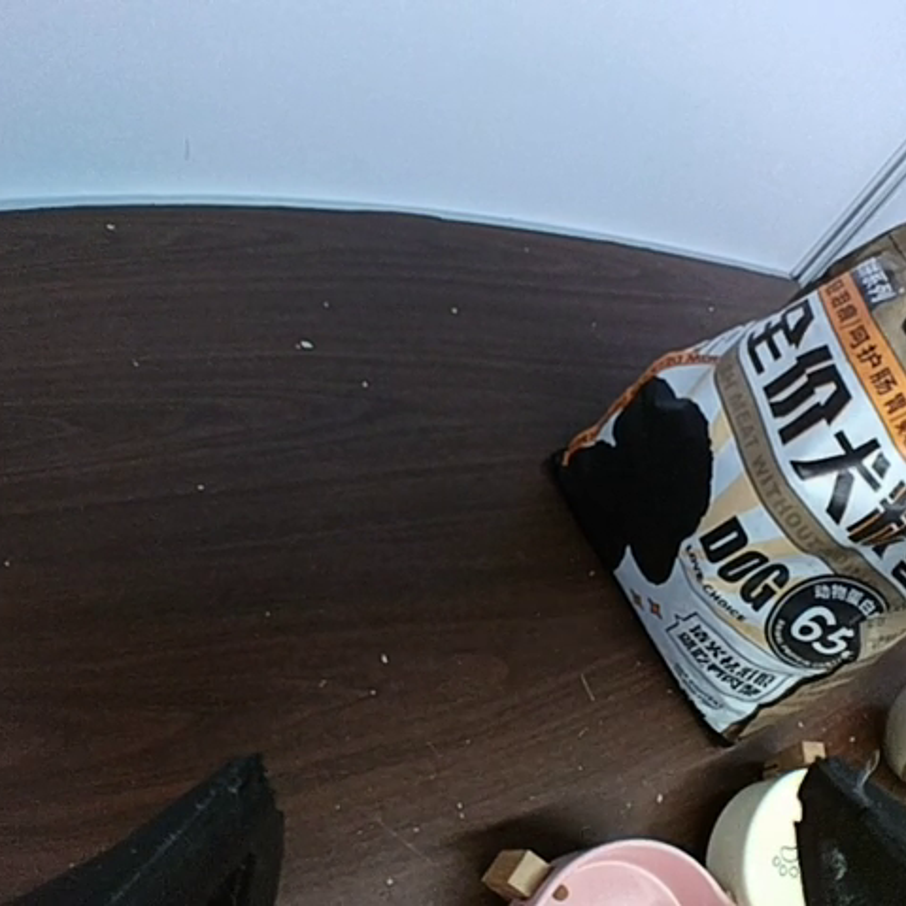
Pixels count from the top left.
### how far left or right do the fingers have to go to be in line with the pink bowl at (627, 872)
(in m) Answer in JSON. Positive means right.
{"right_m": 0.049}

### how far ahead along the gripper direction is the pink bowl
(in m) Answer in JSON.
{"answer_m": 0.119}

